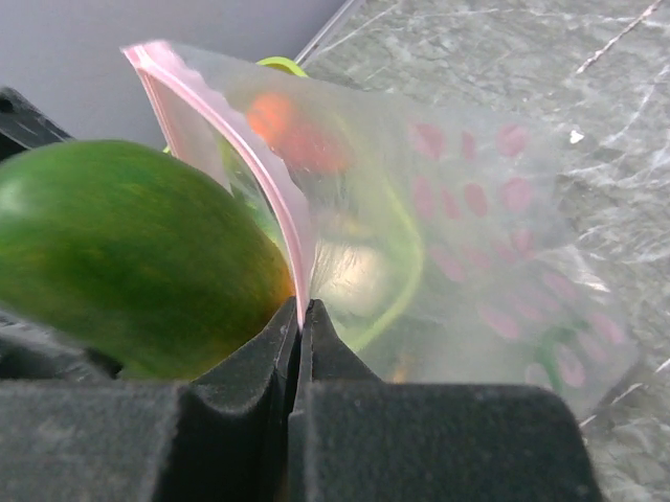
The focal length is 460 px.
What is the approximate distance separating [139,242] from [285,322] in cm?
4.4

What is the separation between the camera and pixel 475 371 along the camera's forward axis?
382 millimetres

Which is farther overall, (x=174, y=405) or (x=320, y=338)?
(x=320, y=338)

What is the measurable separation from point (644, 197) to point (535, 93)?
140 millimetres

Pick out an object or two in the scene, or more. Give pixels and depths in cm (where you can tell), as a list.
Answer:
- fruit (111, 251): 11.3 cm
- clear bag (488, 241)

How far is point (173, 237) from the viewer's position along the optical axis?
0.404 ft

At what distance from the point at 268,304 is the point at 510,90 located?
40.5 cm

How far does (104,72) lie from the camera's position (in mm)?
529

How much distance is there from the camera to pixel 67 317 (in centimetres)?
11.6

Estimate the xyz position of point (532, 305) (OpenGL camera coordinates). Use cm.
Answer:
(16.8, -4.7, -39.2)

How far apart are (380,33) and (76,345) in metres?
0.533

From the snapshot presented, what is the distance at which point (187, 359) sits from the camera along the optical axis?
0.135 m

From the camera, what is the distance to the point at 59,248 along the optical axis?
0.352 ft

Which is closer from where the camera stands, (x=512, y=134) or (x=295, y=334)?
(x=295, y=334)

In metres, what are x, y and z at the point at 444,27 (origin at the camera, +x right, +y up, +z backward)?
(0.123, 0.251, -0.509)

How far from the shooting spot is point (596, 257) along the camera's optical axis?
1.261 ft

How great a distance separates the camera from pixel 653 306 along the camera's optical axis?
35.8 cm

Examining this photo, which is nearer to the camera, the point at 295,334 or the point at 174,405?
the point at 174,405
